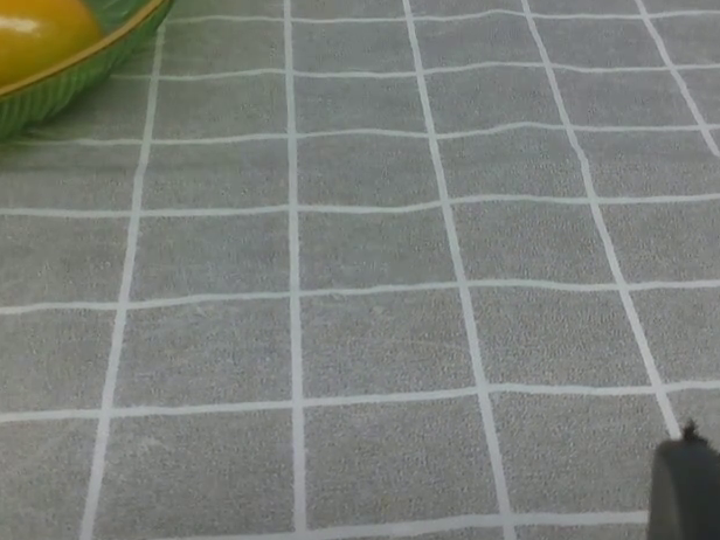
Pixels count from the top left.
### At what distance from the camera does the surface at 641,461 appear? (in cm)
27.4 centimeters

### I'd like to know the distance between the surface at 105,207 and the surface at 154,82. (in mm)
74 millimeters

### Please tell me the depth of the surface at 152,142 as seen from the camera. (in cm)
37.3 centimeters

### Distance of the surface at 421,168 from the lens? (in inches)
14.4 inches

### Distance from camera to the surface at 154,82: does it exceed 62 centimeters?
no

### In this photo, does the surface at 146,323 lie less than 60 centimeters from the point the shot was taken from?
yes

